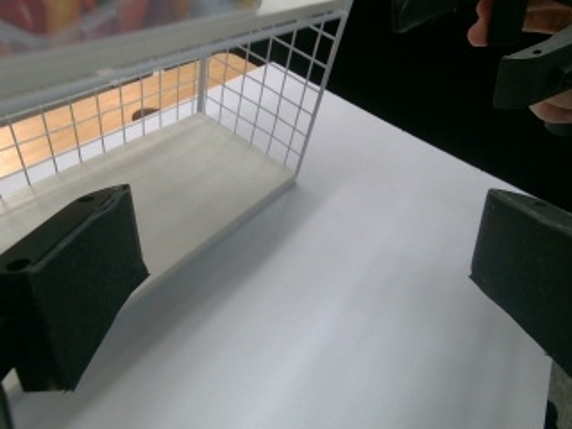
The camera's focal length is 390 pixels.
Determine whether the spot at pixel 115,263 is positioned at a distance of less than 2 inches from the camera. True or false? False
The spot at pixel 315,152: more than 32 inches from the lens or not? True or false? False
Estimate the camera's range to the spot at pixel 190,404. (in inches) 10.3 inches
